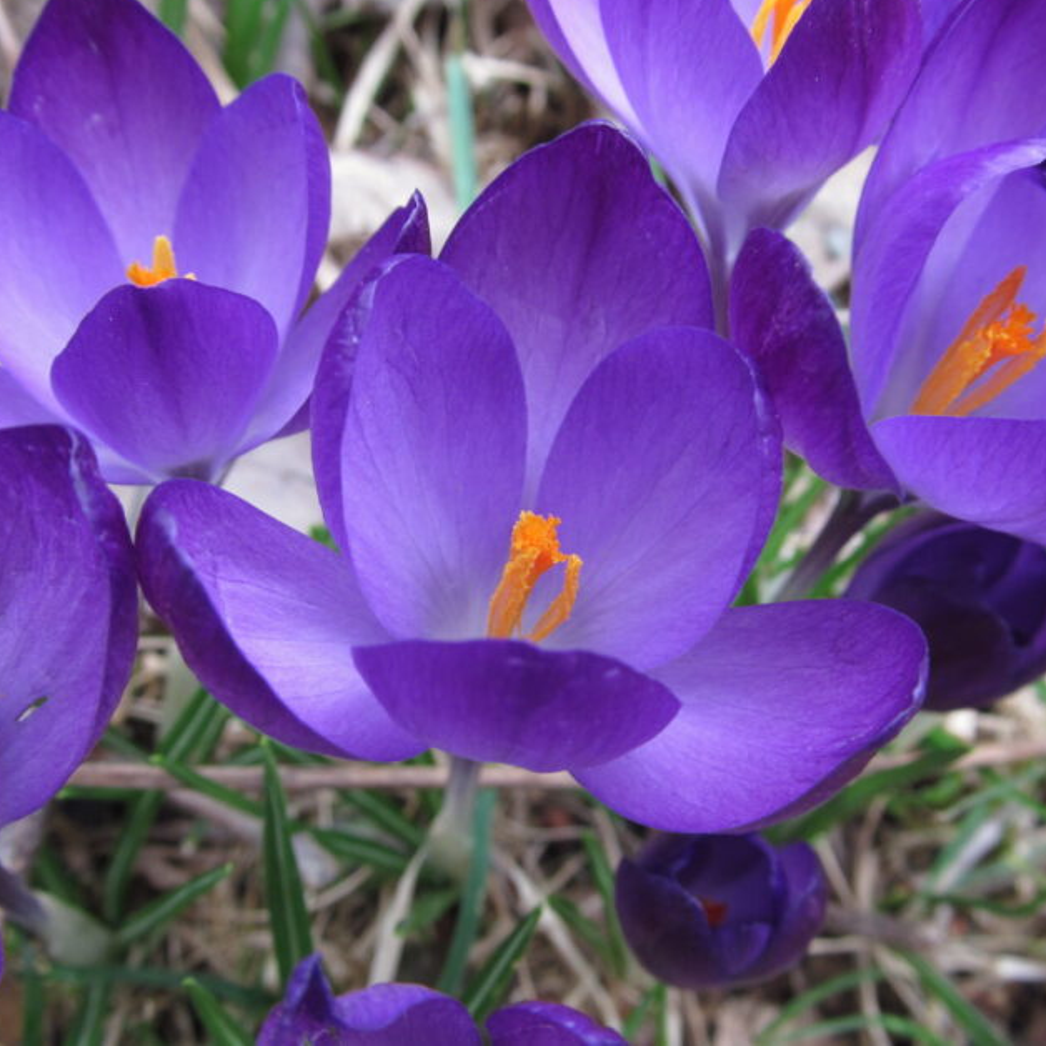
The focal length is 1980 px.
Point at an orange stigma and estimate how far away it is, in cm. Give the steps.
Location: (986, 353)
Endpoints: (933, 412), (1028, 308)
Apparent span = sqrt((1028 - 933)^2 + (412 - 308)^2) = 141 px
Actual span ≈ 1.4 cm
Distance from the camera = focal length * actual span / apparent span = 1980 * 1.4 / 141 = 19.7 cm
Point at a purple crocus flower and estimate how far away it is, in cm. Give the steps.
Location: (542, 528)
Endpoints: (322, 378), (868, 753)
Apparent span = sqrt((868 - 322)^2 + (753 - 378)^2) = 662 px
Actual span ≈ 5.8 cm
Distance from the camera = focal length * actual span / apparent span = 1980 * 5.8 / 662 = 17.3 cm
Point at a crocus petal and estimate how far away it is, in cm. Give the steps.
Location: (34, 602)
Endpoints: (17, 430), (52, 795)
Apparent span = sqrt((52 - 17)^2 + (795 - 430)^2) = 367 px
Actual span ≈ 3.1 cm
Distance from the camera = focal length * actual span / apparent span = 1980 * 3.1 / 367 = 16.7 cm
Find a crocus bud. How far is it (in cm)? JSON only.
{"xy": [978, 607], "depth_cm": 19.6}
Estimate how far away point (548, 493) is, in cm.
18.3
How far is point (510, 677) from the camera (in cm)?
15.3
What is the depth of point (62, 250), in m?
0.199
